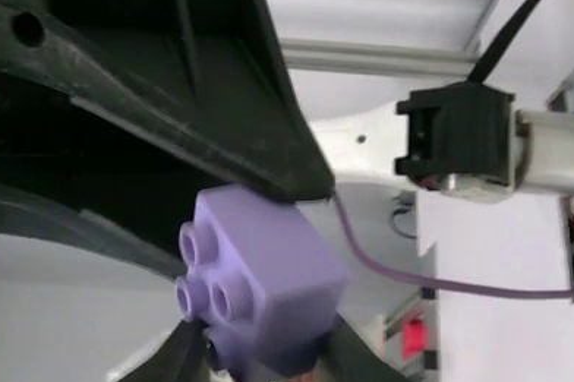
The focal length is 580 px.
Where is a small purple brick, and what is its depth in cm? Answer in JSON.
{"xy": [267, 281], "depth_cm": 10.9}
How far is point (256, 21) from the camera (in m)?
0.164
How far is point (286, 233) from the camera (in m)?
0.120
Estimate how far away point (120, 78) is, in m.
0.136
